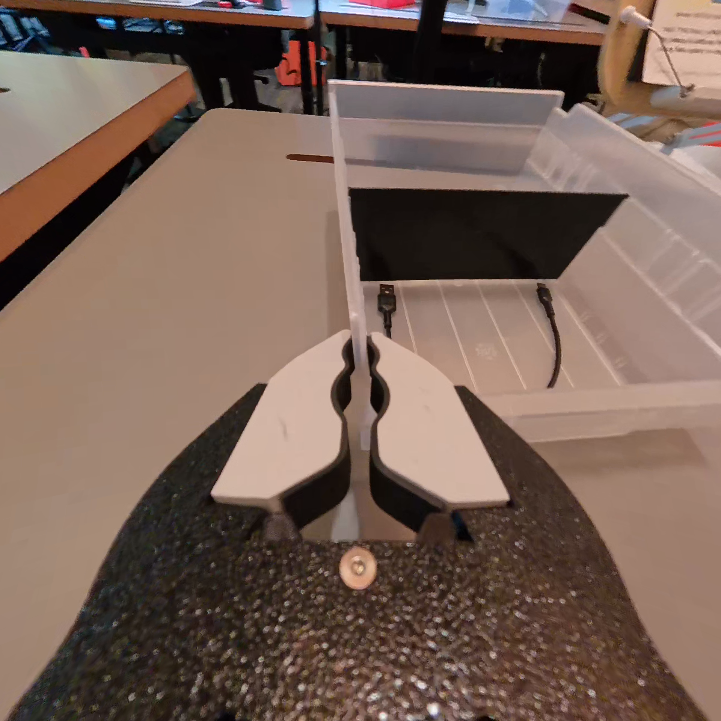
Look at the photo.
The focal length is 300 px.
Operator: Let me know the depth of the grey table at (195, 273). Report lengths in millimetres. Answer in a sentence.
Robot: The distance from the camera to the grey table at (195, 273) is 257 millimetres.
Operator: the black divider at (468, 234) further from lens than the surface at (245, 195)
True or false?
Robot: False.
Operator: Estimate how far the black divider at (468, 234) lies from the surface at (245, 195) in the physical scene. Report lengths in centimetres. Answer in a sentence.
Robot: A string stretched from the surface at (245, 195) to the black divider at (468, 234) would measure 25.4 centimetres.
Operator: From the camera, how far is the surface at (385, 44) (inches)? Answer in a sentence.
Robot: The distance from the camera to the surface at (385, 44) is 49.1 inches.
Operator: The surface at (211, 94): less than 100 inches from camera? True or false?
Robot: True.
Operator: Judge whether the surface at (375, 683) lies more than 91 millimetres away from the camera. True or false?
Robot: False.
